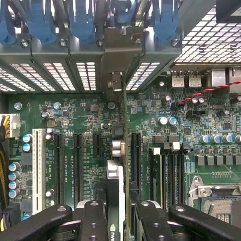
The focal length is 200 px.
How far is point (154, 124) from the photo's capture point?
8.72 inches

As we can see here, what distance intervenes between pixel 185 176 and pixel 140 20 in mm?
173

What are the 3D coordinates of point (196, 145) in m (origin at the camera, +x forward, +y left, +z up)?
(0.225, -0.084, -0.028)

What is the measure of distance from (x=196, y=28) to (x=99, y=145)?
13.7 cm

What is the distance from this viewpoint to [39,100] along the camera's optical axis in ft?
0.689

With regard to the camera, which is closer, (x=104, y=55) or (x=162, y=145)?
(x=104, y=55)

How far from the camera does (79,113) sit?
0.700 ft

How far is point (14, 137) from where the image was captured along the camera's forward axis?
191 mm

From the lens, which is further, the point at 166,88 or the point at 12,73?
the point at 166,88

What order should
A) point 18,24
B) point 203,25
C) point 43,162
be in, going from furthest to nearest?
point 43,162 > point 203,25 > point 18,24

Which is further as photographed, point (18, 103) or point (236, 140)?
point (236, 140)

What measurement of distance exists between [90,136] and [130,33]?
0.423 feet

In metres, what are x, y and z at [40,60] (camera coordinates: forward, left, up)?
(0.112, 0.047, 0.035)

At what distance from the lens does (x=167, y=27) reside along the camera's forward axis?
0.100 m

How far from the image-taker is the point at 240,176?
228 millimetres

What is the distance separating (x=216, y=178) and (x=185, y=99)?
0.096m

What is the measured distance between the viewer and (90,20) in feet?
0.311

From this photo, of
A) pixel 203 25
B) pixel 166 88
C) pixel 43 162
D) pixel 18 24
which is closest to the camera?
pixel 18 24

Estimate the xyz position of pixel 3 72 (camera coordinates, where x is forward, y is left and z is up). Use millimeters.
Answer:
(131, 81, 34)

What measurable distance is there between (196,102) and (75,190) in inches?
6.30

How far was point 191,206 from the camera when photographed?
0.717ft

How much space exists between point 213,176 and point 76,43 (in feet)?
0.664

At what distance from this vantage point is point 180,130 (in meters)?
0.224
